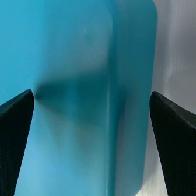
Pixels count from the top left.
The box located at (42,47), relative to the gripper: left side or right side?
left
Measured only along the gripper's pointing direction, how far away from the fingertips is the box located at (42,47)? [centimetres] No need to be exact.
2
